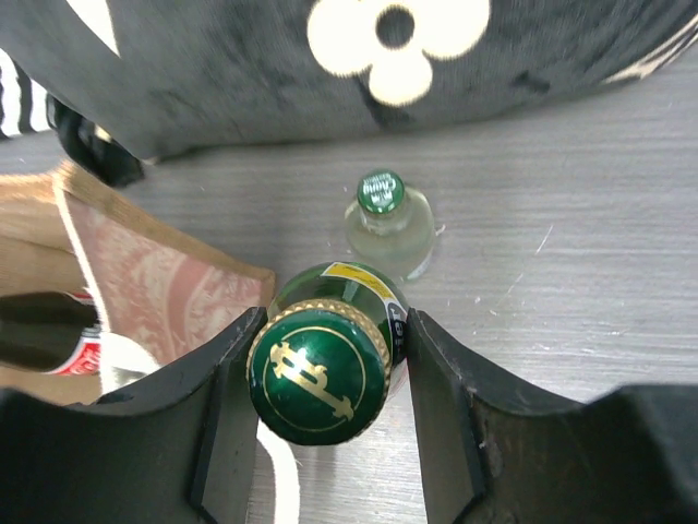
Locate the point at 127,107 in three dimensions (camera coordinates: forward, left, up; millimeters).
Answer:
(326, 166, 122)

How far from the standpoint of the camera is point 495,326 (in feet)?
1.237

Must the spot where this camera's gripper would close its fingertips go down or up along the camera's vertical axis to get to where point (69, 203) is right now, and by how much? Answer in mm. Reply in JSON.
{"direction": "up", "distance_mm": 44}

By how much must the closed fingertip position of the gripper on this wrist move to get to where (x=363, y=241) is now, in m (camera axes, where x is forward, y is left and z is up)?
(0.134, -0.016, 0.034)

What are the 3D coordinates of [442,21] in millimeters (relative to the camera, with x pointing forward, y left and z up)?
(246, -57, 142)

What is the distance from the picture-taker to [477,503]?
0.073 m

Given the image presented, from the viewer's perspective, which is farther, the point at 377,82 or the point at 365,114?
the point at 365,114

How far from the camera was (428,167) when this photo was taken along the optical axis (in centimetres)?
41.6

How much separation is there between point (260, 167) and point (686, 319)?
411 mm

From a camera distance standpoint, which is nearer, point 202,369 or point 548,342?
point 202,369

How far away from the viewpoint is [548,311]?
1.220ft

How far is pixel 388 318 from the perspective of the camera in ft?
0.457

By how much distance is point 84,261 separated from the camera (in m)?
0.171

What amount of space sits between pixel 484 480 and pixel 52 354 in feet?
0.953

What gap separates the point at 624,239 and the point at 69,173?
0.411m

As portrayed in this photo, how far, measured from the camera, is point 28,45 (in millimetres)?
295

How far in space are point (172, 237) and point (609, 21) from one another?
297 mm

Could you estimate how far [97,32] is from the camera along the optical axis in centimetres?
27.1

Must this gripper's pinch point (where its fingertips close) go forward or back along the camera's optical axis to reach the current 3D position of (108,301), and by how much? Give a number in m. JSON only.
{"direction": "forward", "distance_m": 0.026}

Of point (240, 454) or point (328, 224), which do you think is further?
point (328, 224)

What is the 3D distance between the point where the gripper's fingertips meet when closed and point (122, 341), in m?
0.088

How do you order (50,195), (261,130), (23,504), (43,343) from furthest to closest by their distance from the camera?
(261,130), (43,343), (50,195), (23,504)

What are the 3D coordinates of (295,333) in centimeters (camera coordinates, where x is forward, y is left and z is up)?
(10.3, 1.2, -1.6)

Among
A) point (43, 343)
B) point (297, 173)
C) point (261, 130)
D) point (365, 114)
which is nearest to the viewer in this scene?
point (43, 343)

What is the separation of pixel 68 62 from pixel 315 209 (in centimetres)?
22.8

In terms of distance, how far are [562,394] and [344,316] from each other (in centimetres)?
32.6

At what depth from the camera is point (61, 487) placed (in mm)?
44
